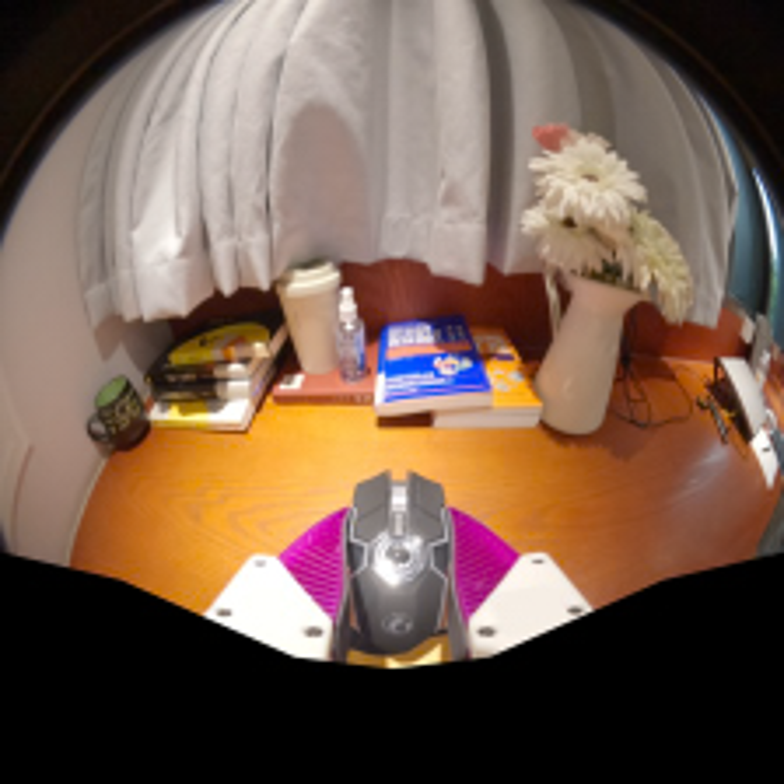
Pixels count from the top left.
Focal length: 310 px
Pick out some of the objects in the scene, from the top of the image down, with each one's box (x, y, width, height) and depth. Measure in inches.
1. white flower: [528, 136, 120, 92]; 7.0 in
2. white flower: [522, 206, 87, 67]; 9.5 in
3. beige coffee cup: [276, 259, 64, 115]; 14.6 in
4. white vase: [536, 276, 108, 158]; 13.5 in
5. clear spray bottle: [336, 287, 32, 95]; 16.1 in
6. yellow black book: [168, 312, 116, 56]; 16.6 in
7. yellow black book: [147, 312, 140, 76]; 16.2 in
8. blue book: [374, 315, 120, 101]; 16.6 in
9. orange book: [434, 326, 108, 101]; 15.0 in
10. red book: [273, 340, 105, 66]; 17.5 in

